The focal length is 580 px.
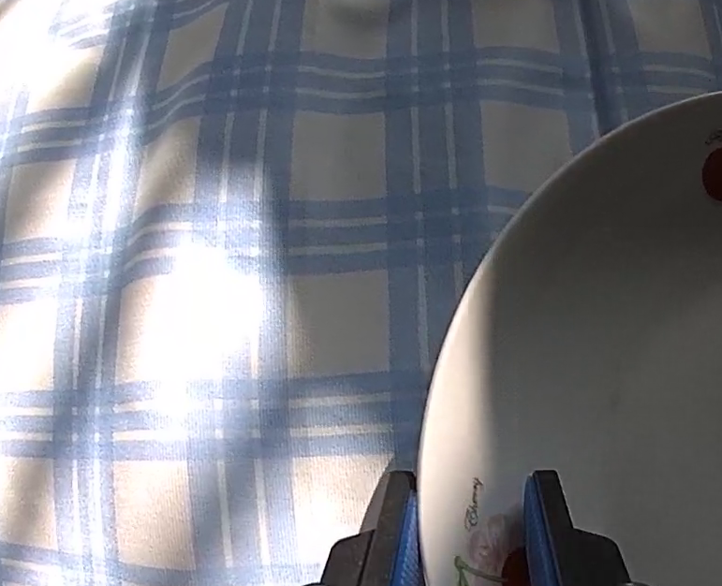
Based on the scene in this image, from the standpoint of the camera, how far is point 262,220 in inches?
6.56

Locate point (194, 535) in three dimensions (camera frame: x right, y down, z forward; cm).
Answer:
(-4.9, 6.5, 14.6)

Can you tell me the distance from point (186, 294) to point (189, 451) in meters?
0.044

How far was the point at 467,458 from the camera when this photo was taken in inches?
4.40

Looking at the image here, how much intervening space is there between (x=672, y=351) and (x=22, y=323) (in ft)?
0.649

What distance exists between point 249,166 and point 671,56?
0.143 m

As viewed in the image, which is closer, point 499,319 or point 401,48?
point 499,319

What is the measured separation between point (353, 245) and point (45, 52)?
0.165 metres

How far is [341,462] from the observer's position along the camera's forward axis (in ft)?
0.486

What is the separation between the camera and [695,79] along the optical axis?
162mm

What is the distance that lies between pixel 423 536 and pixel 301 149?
0.382 feet

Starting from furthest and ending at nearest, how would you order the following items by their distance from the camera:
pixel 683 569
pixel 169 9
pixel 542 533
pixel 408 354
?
pixel 169 9, pixel 408 354, pixel 683 569, pixel 542 533

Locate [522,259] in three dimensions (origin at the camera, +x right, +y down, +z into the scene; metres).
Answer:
(0.033, -0.007, 0.117)

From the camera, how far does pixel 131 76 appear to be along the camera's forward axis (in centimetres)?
19.1

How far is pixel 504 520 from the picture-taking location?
4.42 inches

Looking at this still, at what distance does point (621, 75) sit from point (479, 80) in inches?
1.86

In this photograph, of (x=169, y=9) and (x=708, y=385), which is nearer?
(x=708, y=385)

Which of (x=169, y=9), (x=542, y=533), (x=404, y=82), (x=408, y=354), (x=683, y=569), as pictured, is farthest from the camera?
(x=169, y=9)

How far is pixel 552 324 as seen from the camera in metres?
0.123

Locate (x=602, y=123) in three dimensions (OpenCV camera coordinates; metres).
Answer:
(0.073, -0.054, 0.163)

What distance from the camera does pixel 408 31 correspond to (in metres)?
0.179

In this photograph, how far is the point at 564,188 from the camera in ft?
0.380

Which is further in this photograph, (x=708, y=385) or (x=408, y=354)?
(x=408, y=354)
